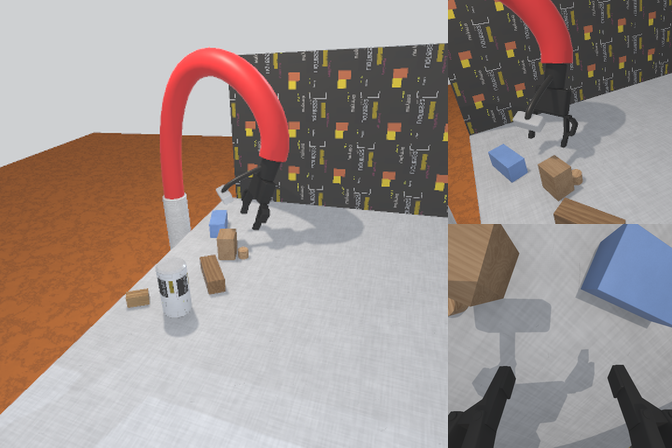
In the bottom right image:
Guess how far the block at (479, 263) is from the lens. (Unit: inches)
2.5
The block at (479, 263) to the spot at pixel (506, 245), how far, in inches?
1.2
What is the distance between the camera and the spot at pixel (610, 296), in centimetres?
10.3
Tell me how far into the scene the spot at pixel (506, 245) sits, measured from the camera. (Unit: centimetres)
8.3
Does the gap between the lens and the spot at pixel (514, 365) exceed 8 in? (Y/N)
N
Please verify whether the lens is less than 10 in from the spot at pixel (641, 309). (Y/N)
Y
